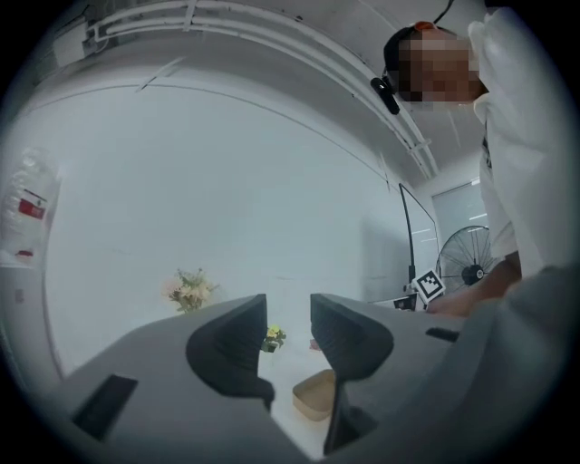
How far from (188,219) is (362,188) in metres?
1.265

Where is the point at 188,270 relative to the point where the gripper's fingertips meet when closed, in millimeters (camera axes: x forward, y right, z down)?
(328, -386, 106)

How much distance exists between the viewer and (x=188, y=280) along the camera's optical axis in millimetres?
336

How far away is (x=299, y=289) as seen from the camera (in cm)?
61.9

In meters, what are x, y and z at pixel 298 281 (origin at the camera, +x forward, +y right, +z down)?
(0.628, 0.051, 0.254)

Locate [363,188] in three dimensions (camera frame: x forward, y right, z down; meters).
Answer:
(1.091, 0.670, -0.351)

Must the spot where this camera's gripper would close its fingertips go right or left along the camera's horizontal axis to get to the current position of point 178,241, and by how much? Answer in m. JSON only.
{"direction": "left", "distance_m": 0.433}

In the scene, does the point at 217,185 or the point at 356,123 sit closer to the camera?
the point at 217,185

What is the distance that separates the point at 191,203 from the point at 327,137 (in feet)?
3.810

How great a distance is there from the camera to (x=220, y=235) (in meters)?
0.523

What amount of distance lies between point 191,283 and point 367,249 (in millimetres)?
1050

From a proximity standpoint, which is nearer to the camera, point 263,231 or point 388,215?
point 263,231

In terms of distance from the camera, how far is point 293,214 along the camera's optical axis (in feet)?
2.284

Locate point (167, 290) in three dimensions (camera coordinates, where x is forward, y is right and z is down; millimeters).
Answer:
(287, -337, 173)

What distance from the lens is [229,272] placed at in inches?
19.98

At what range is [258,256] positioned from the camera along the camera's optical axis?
1.881ft

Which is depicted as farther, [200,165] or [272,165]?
[272,165]

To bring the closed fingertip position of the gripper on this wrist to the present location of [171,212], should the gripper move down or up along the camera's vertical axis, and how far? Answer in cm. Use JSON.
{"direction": "up", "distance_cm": 11.8}

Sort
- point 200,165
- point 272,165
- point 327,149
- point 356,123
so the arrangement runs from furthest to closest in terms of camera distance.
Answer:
point 356,123 → point 327,149 → point 272,165 → point 200,165

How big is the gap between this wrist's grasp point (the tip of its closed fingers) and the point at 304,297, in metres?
0.589

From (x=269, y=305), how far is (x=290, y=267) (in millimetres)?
195

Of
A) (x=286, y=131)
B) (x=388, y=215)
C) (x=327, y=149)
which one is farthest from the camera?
(x=388, y=215)

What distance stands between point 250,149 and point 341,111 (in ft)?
5.636

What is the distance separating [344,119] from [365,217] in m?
1.395

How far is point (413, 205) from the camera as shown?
877 mm

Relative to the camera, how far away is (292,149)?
807 millimetres

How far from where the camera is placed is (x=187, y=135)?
1.731 ft
